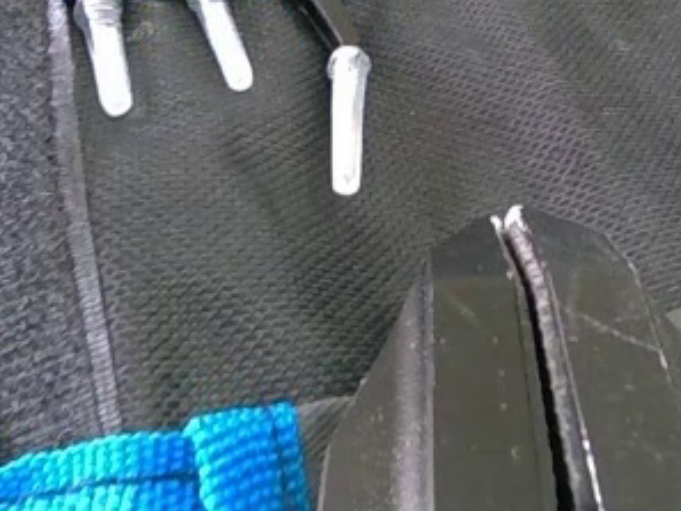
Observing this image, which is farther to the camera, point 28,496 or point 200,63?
point 200,63

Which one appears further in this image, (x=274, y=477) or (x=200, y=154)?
(x=200, y=154)

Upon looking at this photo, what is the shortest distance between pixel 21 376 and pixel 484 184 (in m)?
0.06

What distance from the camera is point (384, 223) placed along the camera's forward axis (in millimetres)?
105

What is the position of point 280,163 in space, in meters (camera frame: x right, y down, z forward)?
(-0.007, -0.011, 0.112)

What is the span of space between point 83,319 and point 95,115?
30mm

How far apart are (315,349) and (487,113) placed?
0.04 metres

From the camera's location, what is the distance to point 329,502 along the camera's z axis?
6.3 cm

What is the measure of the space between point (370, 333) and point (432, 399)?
0.03 metres

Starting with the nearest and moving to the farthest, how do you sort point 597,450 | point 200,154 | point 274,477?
point 597,450 → point 274,477 → point 200,154

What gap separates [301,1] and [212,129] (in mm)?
28

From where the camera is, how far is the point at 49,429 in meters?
0.10

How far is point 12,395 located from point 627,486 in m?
0.07

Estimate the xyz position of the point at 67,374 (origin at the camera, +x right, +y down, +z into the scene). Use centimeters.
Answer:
(-2.8, 1.2, 10.0)

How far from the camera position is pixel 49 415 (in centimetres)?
9.8

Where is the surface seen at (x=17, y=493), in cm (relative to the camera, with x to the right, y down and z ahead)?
(-3.1, 2.3, 9.4)

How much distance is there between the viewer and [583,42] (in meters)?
0.13

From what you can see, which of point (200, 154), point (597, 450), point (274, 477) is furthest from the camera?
point (200, 154)

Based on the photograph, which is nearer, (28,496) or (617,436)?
(617,436)

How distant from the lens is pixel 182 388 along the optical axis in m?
0.10

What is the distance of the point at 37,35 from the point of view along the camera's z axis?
12.6 centimetres

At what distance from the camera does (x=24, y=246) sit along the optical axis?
0.11 meters

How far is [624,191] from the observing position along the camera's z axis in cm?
11.3
